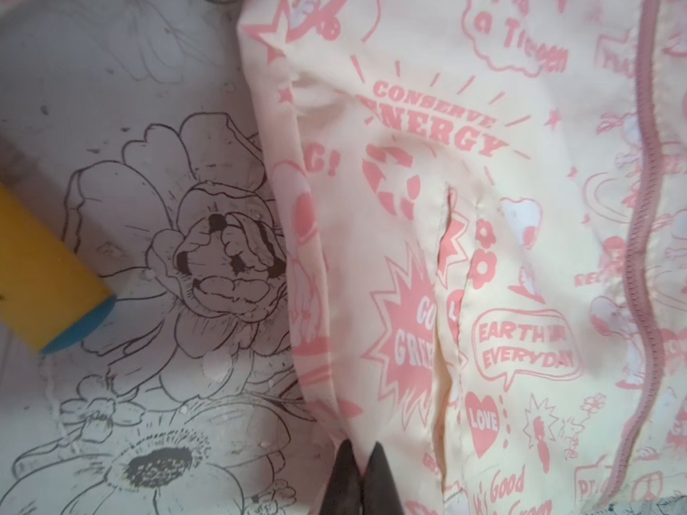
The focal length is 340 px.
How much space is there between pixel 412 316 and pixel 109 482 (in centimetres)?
12.8

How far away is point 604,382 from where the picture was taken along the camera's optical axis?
177 millimetres

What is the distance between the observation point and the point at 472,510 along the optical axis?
0.485 ft

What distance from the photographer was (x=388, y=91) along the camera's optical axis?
4.80 inches

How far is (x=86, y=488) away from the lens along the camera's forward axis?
0.13m

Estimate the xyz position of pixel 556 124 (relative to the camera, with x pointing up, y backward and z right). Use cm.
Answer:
(5.6, -14.9, 9.6)

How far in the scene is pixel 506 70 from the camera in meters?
0.13

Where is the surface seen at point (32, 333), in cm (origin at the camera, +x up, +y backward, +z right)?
(-2.0, -10.3, -8.8)

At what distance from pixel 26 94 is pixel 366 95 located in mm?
109

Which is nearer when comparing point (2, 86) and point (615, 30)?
point (2, 86)

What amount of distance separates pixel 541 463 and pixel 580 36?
193 millimetres

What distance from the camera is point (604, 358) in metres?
0.17

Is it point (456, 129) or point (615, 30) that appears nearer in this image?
point (456, 129)

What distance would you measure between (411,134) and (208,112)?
0.248ft

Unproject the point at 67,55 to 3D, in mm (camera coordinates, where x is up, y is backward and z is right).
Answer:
(62, -119, -89)

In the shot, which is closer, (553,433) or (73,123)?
(73,123)

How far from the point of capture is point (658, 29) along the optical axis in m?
0.16

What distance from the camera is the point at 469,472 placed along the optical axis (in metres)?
0.15

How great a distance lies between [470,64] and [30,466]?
20.7 cm

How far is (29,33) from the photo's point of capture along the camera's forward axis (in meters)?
0.12

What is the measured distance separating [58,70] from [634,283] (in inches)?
10.60
